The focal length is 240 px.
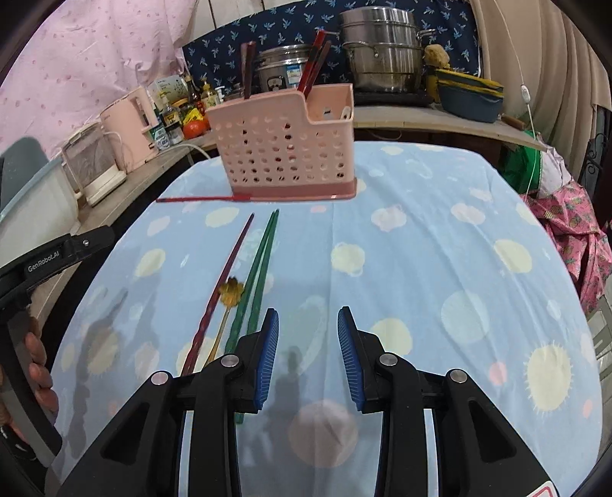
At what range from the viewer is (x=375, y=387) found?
67 millimetres

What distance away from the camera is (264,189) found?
0.315 metres

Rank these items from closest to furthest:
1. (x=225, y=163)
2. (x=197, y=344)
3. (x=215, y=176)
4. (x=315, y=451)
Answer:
1. (x=315, y=451)
2. (x=197, y=344)
3. (x=225, y=163)
4. (x=215, y=176)

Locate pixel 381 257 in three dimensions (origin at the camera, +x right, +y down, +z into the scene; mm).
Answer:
(70, 0, 218)

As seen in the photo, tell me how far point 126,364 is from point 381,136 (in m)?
0.680

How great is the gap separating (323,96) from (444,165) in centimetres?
23.9

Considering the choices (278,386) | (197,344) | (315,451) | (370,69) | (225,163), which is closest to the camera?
(315,451)

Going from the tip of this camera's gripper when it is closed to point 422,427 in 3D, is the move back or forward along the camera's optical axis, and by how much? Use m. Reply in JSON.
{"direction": "back", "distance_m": 0.084}

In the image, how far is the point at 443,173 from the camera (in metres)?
0.321

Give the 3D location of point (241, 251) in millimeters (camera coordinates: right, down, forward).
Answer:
(-72, -6, 254)

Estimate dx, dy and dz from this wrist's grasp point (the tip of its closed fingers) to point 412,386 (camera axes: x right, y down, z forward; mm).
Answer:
(32, 4, -68)

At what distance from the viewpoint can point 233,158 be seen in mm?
291

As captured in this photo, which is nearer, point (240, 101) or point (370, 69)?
point (240, 101)

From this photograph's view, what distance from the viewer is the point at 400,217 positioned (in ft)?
0.839

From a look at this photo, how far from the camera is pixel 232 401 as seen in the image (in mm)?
64

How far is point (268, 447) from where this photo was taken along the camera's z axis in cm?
11.8

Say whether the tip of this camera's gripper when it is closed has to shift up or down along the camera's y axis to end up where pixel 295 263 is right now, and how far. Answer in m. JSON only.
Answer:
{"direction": "up", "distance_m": 0.030}

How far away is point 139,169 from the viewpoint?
0.531 meters

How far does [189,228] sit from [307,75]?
0.818 ft

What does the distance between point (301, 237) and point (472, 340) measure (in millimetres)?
196

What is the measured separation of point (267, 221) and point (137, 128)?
0.618 meters

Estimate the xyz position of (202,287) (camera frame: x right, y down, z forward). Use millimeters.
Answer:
(-108, 32, 226)

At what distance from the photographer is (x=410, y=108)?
593 mm

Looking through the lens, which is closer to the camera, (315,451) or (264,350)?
(264,350)

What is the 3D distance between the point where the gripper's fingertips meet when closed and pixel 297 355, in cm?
5.2

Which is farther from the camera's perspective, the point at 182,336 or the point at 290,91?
the point at 290,91

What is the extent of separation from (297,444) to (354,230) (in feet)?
0.685
